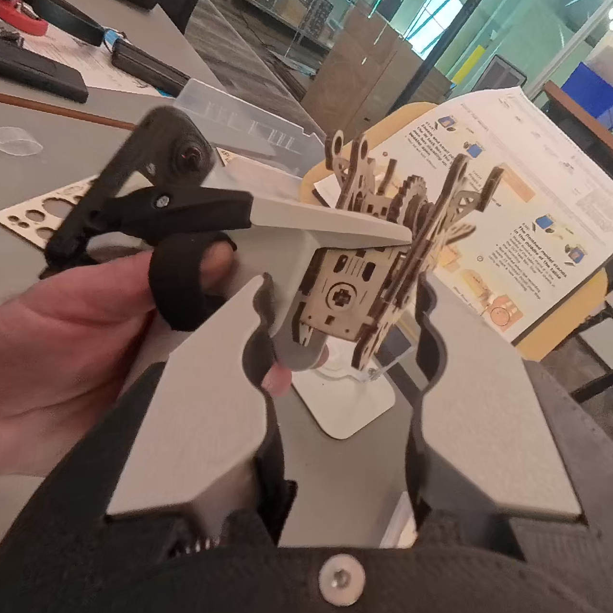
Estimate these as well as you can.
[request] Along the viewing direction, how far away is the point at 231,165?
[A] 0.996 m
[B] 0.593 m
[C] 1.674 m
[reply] [B] 0.593 m
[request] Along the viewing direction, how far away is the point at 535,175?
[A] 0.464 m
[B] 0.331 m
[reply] [A] 0.464 m
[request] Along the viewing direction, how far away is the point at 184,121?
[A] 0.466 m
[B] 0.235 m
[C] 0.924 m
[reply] [B] 0.235 m
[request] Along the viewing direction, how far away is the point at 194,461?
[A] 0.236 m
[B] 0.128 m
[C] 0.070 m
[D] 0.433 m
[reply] [C] 0.070 m
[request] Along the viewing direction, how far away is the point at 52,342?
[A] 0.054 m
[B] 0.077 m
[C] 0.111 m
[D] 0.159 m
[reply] [D] 0.159 m
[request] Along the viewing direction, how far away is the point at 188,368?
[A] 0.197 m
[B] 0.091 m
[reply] [B] 0.091 m
